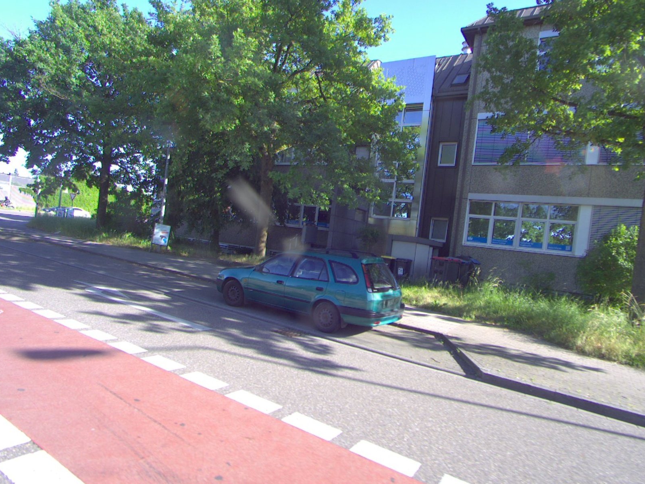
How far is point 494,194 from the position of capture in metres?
18.4

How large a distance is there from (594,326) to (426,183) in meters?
13.7

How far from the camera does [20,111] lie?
1848 cm

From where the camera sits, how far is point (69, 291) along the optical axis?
8.33 m

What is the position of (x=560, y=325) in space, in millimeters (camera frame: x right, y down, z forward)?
(5254, 1772, 8484)

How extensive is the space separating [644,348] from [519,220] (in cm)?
1120

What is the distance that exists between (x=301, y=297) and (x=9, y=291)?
212 inches

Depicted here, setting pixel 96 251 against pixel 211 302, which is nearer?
pixel 211 302

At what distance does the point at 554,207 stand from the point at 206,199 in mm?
16507

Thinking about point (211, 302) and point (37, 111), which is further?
point (37, 111)

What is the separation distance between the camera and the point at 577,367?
6.45 meters

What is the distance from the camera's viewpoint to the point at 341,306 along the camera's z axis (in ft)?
23.3

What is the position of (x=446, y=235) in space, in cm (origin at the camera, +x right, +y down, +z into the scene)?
(634, -33, 2011)

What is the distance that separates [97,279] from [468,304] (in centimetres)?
965

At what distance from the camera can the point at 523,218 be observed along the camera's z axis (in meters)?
22.0

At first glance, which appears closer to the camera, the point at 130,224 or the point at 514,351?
the point at 514,351

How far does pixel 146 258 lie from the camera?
15.3 meters

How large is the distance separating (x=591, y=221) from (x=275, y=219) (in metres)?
14.8

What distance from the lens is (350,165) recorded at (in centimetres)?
1007

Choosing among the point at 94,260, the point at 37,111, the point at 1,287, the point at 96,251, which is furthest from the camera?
the point at 37,111

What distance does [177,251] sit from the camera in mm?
18256

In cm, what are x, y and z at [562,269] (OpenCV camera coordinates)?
(1032, 112, 1660)

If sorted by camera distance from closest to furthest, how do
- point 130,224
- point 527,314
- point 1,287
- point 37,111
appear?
point 1,287 → point 527,314 → point 37,111 → point 130,224
